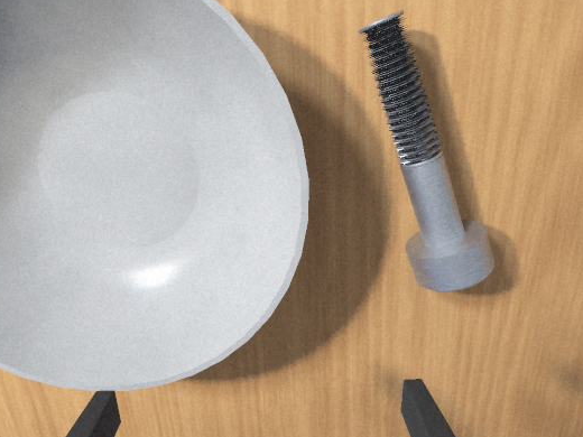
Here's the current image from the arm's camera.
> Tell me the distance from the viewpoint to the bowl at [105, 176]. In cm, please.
~20.9 centimeters
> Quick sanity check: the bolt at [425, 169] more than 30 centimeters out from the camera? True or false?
False
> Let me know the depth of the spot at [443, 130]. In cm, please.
~20.9 centimeters
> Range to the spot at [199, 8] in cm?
~14.8 centimeters
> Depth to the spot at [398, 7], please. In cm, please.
~19.2 centimeters
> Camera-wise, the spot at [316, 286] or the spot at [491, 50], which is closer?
The spot at [491, 50]
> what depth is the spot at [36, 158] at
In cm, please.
~20.5 centimeters
